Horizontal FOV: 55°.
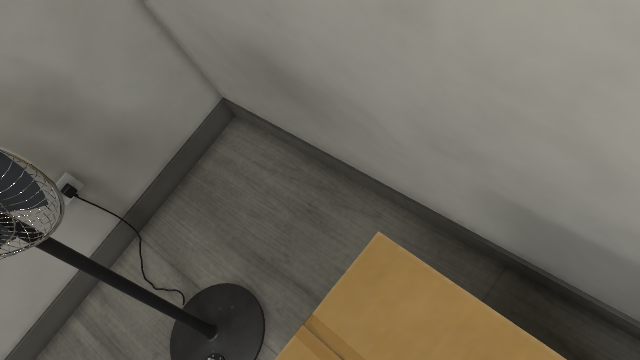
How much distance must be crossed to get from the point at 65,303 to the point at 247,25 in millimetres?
1251

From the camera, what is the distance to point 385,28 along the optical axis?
985 mm

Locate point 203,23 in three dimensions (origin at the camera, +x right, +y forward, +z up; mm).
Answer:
(-309, 1613, 414)

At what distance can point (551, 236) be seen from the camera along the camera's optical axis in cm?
128.2

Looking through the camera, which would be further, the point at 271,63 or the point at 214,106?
the point at 214,106

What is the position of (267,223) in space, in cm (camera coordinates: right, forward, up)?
(-17.3, 200.4, -14.3)

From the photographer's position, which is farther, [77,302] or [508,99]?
[77,302]

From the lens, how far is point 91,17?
1735 mm

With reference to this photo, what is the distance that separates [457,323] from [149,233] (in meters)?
1.469

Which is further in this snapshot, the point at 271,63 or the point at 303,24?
the point at 271,63

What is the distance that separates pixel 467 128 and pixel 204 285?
1171 millimetres

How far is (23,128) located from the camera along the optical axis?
172.7 cm

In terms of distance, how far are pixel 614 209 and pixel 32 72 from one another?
1.485 m

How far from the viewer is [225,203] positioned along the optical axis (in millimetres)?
2111

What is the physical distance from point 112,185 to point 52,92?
0.401 m

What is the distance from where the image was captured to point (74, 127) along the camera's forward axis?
1842 mm

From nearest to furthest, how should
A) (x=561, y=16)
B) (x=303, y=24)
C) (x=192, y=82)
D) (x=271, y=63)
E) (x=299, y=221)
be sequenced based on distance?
(x=561, y=16), (x=303, y=24), (x=271, y=63), (x=299, y=221), (x=192, y=82)

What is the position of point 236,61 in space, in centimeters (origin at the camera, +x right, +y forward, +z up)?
(-23.5, 171.6, 33.4)

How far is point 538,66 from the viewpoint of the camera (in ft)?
2.628

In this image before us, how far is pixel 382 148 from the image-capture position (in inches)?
59.93

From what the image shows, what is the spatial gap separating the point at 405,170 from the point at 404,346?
2.146ft

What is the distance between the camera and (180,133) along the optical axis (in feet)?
7.060

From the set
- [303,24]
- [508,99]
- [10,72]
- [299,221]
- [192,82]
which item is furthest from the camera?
[192,82]
